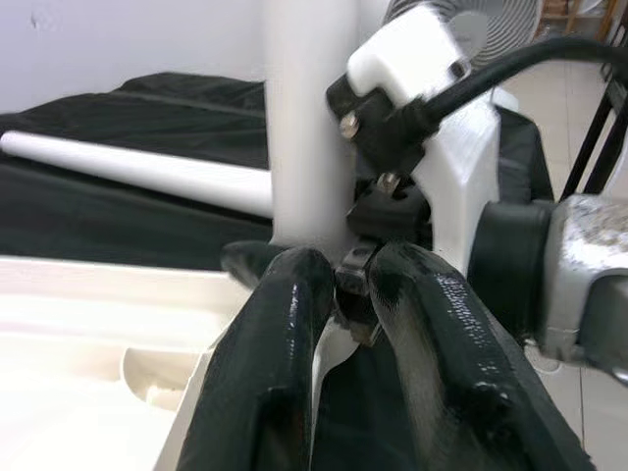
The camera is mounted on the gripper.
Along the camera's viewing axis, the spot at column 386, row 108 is 116 mm out.
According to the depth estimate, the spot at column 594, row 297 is 119 mm from the camera.
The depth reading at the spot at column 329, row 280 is 94 mm.
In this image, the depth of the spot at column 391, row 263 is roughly 85 mm.
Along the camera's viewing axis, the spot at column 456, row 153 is 118 mm out.
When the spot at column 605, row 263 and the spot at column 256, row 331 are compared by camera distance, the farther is the spot at column 605, row 263.
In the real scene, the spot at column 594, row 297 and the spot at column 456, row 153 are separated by 60 mm, point to point.
